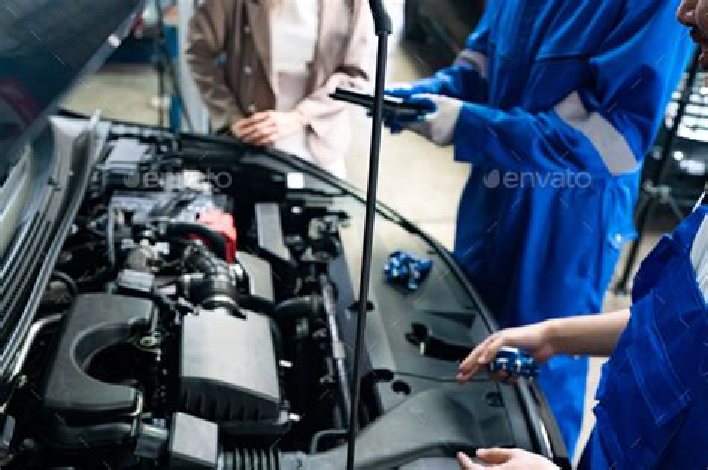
Before the grasp: does the plastic engine cover at (x=229, y=369) fit within a 0.3 feet grip aperture? True or false? false
Does the plastic engine cover at (x=229, y=369) or the blue glove at (x=410, y=120) sit farther from the camera? blue glove
The red engine part — depth? [feet] Roughly is fine. Digits only. 8
